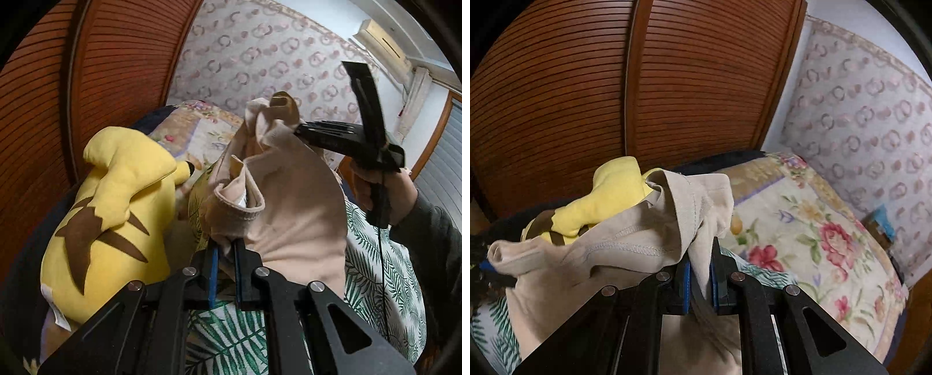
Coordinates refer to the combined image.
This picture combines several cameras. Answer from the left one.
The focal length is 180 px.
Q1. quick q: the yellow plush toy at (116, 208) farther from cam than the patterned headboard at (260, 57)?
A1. no

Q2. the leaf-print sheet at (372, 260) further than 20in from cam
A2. no

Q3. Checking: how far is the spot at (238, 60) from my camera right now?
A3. around 55.8in

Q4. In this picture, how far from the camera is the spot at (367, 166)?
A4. around 5.9in

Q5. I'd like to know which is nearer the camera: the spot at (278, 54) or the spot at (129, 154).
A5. the spot at (129, 154)

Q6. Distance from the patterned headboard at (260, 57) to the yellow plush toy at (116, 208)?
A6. around 74.1in

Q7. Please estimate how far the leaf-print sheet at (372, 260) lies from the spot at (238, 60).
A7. around 74.4in

